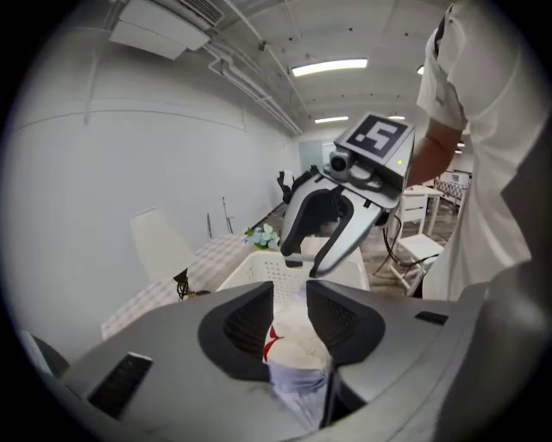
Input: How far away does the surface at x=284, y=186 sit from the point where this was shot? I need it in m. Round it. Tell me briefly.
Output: From the lens, the surface at x=284, y=186 is about 2.93m away.
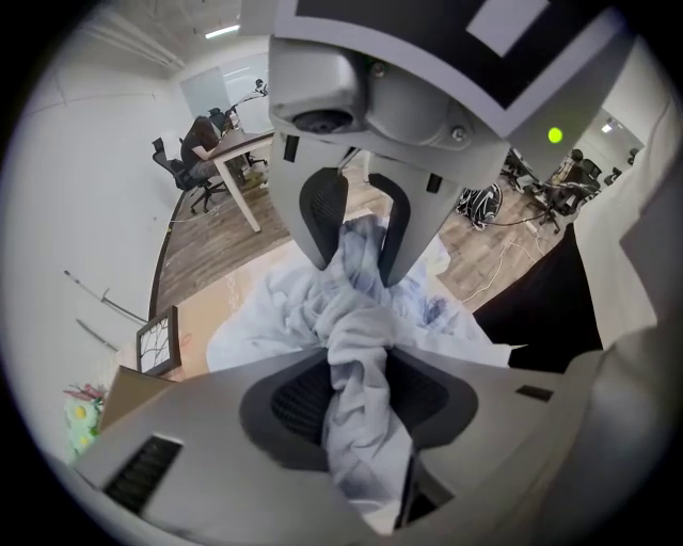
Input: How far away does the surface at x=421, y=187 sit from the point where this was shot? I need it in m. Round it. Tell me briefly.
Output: From the lens, the surface at x=421, y=187 is about 0.06m away.
